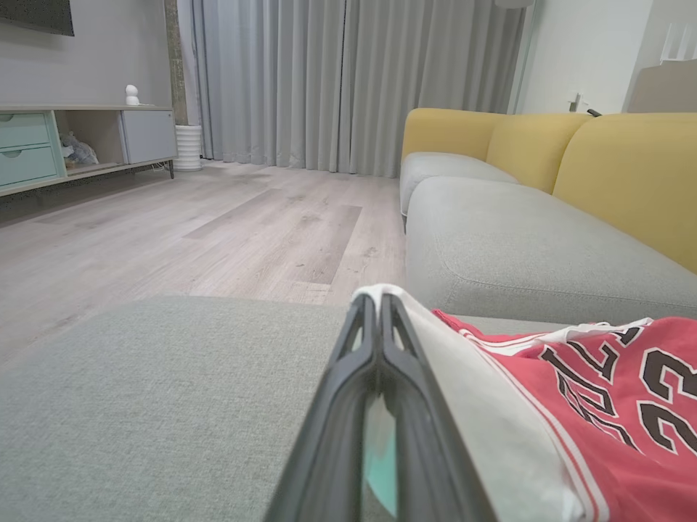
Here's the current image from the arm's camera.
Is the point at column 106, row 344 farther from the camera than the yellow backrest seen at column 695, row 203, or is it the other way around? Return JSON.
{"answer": "yellow backrest seen at column 695, row 203"}
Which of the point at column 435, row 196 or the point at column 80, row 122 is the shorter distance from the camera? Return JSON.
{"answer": "point at column 435, row 196"}
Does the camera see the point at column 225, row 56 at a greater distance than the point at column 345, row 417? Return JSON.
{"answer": true}
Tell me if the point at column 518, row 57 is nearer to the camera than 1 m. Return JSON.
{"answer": false}
